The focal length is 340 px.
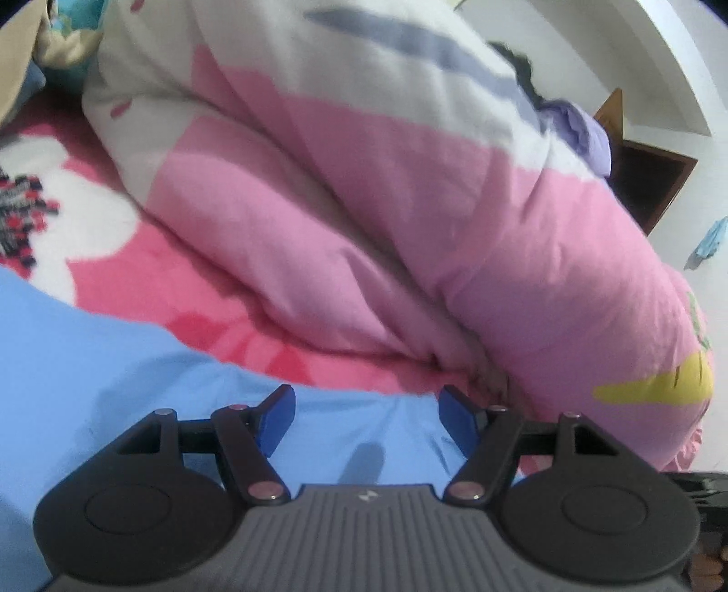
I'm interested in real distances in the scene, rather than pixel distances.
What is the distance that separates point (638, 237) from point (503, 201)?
168 millimetres

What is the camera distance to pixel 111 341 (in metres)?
0.12

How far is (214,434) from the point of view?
8.6 cm

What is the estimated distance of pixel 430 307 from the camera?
0.23 m

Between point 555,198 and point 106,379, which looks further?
point 555,198

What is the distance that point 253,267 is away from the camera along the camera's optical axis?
193mm

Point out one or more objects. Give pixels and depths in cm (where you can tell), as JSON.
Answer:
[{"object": "pink patterned bedsheet", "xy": [150, 269], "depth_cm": 16.5}, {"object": "light blue garment", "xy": [113, 373], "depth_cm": 10.7}, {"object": "dark wooden cabinet", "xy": [645, 181]}]

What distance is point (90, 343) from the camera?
0.11 m

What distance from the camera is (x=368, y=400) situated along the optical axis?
19.9cm

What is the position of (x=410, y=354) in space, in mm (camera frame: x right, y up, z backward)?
(32, -32, -243)

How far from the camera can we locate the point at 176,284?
0.558ft

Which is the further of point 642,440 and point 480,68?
point 642,440

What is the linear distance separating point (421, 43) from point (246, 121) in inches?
4.50

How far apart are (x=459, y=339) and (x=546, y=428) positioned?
169mm

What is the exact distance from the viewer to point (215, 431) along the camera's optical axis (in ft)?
0.27

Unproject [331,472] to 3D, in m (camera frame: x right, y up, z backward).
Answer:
(-0.016, -0.074, -0.143)

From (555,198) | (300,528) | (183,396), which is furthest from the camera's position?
(555,198)

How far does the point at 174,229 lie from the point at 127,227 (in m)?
0.03
